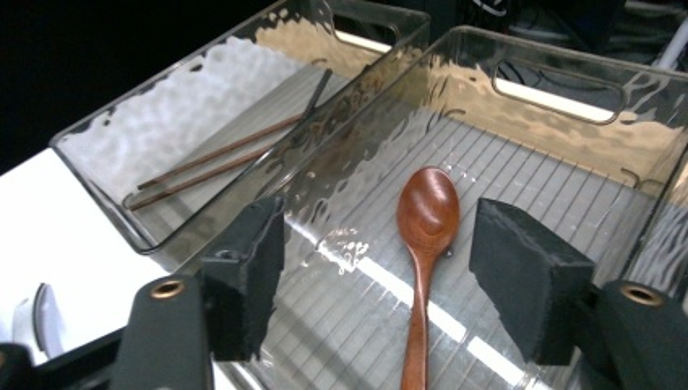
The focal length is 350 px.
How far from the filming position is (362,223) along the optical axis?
0.256 m

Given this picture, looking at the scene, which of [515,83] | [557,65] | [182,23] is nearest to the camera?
[557,65]

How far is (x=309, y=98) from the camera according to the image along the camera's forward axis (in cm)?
36.0

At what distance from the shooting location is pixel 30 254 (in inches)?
11.70

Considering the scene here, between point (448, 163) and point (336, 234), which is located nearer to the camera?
point (336, 234)

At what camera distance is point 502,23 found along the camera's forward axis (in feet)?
4.574

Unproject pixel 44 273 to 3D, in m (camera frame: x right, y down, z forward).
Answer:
(-0.240, 0.063, 0.281)

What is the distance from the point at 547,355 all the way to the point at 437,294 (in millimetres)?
146

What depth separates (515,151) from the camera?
27.0 centimetres

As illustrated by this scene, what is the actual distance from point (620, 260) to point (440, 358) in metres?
0.116

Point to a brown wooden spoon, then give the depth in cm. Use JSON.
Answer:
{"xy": [425, 226], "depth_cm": 22.7}

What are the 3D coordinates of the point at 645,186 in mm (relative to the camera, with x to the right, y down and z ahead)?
(198, -6, 230)

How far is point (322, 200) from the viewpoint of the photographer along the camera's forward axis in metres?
0.232

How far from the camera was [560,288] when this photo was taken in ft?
0.222

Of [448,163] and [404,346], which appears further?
[448,163]

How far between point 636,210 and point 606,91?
3.06 inches

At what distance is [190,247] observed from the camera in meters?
0.188

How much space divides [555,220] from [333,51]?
0.898ft
